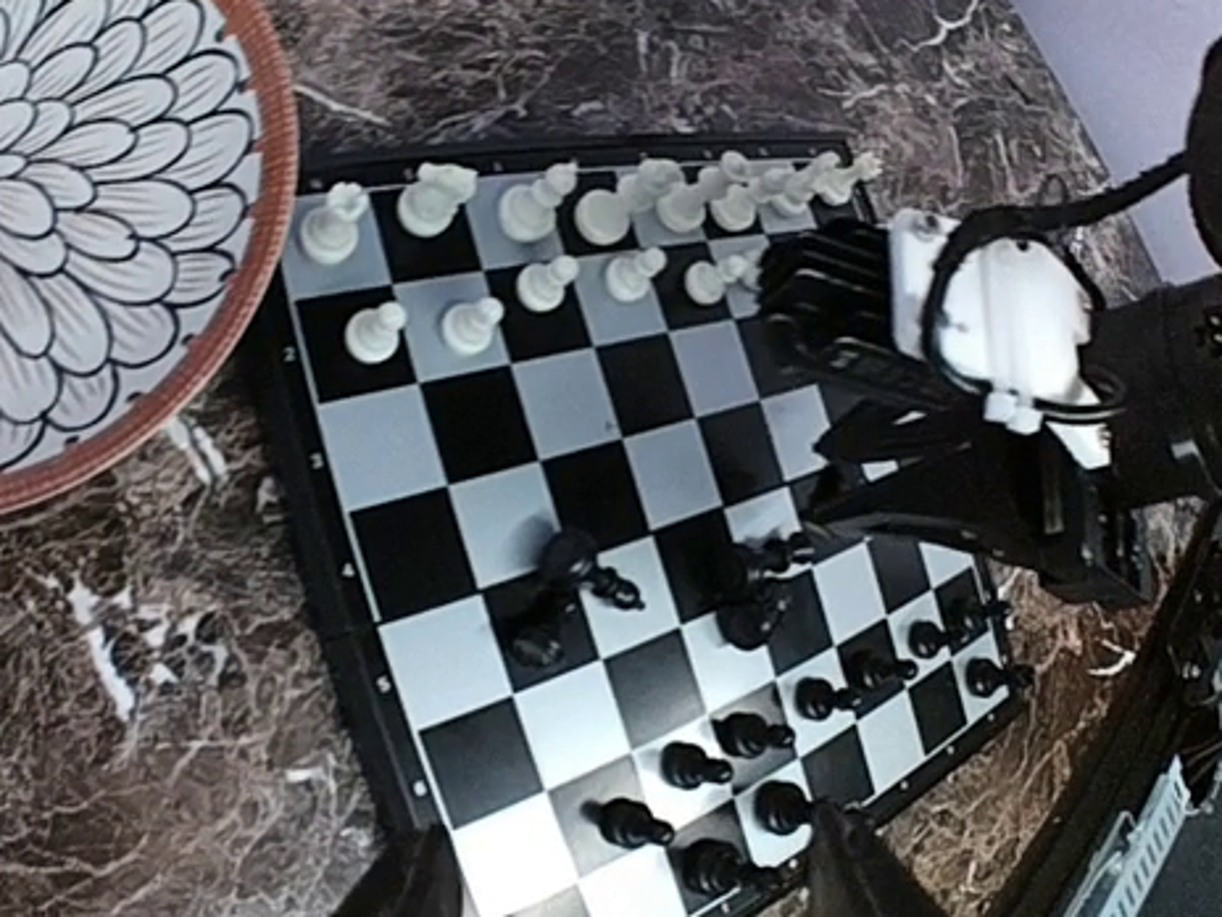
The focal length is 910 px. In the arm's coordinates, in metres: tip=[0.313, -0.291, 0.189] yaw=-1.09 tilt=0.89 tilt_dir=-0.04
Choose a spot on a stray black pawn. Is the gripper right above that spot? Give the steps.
Stray black pawn: pixel (683, 762)
Going straight down, the gripper lands at: (305, 745)
Offset right in the image ≈ 0.113 m
Offset up in the image ≈ -0.006 m
Image right, in the arm's axes = (cos(yaw), sin(yaw)) = (cos(-1.09), sin(-1.09)) = (0.462, -0.887)
Image up, in the arm's axes = (-sin(yaw), cos(yaw)) = (0.887, 0.462)
Move = offset right * image right + offset up * image up = 0.113 * (0.462, -0.887) + (-0.006) * (0.887, 0.462) = (0.047, -0.103) m
Target = tip + move = (0.313, -0.291) + (0.047, -0.103) = (0.360, -0.394) m
Length of the move = sqrt(0.047^2 + (-0.103)^2) = 0.113 m
Lined up (within 0.02 m)? 0.113 >= 0.02, so no
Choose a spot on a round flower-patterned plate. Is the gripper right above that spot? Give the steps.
Round flower-patterned plate: pixel (46, 106)
Going straight down, the gripper lands at: (305, 745)
Offset right in the image ≈ -0.104 m
Offset up in the image ≈ 0.177 m
Image right, in the arm's axes = (cos(yaw), sin(yaw)) = (cos(-1.09), sin(-1.09)) = (0.462, -0.887)
Image up, in the arm's axes = (-sin(yaw), cos(yaw)) = (0.887, 0.462)
Move = offset right * image right + offset up * image up = -0.104 * (0.462, -0.887) + 0.177 * (0.887, 0.462) = (0.109, 0.174) m
Target = tip + move = (0.313, -0.291) + (0.109, 0.174) = (0.422, -0.117) m
Length of the move = sqrt(0.109^2 + 0.174^2) = 0.205 m
Lined up (within 0.02 m)? 0.205 >= 0.02, so no
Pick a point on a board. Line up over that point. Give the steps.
Board: pixel (643, 422)
Going straight down, the gripper lands at: (305, 745)
Offset right in the image ≈ 0.103 m
Offset up in the image ≈ 0.106 m
Image right, in the arm's axes = (cos(yaw), sin(yaw)) = (cos(-1.09), sin(-1.09)) = (0.462, -0.887)
Image up, in the arm's axes = (-sin(yaw), cos(yaw)) = (0.887, 0.462)
Move = offset right * image right + offset up * image up = 0.103 * (0.462, -0.887) + 0.106 * (0.887, 0.462) = (0.142, -0.042) m
Target = tip + move = (0.313, -0.291) + (0.142, -0.042) = (0.455, -0.333) m
Length of the move = sqrt(0.142^2 + (-0.042)^2) = 0.148 m
Lined up to begin with (within 0.02 m)? 0.148 >= 0.02, so no
